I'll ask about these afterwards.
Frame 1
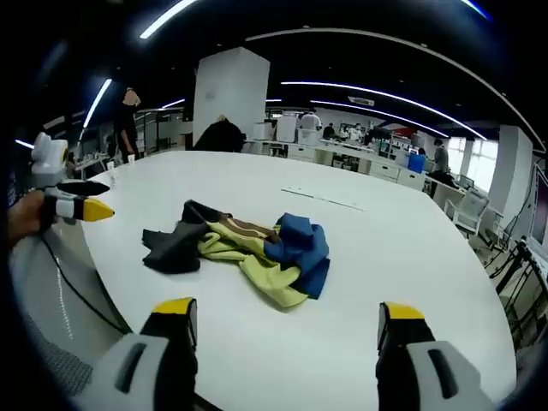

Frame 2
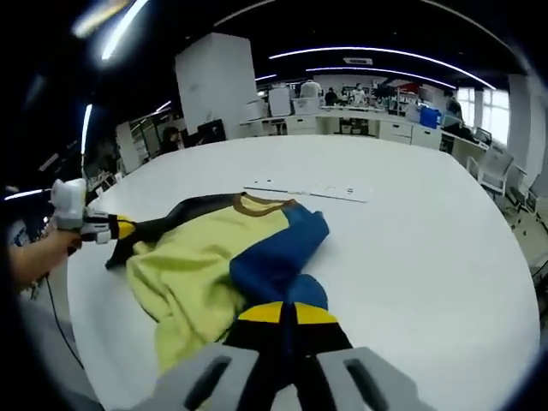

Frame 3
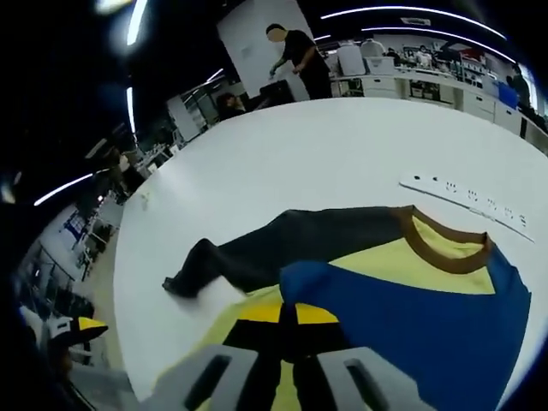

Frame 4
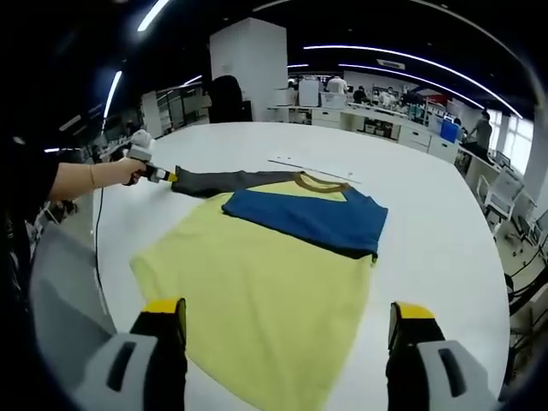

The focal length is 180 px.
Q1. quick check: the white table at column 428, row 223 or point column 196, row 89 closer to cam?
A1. The white table at column 428, row 223.

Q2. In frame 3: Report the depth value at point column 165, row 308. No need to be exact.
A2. Around 0.2 metres.

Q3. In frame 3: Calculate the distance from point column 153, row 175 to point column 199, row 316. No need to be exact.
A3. Around 1.3 metres.

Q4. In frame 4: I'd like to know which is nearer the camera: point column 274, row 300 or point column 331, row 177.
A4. Point column 274, row 300.

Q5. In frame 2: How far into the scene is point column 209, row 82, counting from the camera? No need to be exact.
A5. Around 2.0 metres.

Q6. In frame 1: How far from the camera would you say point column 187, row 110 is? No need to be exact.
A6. Around 2.7 metres.

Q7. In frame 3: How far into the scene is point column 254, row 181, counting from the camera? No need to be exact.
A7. Around 0.4 metres.

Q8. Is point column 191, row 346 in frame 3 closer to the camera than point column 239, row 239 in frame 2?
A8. Yes.

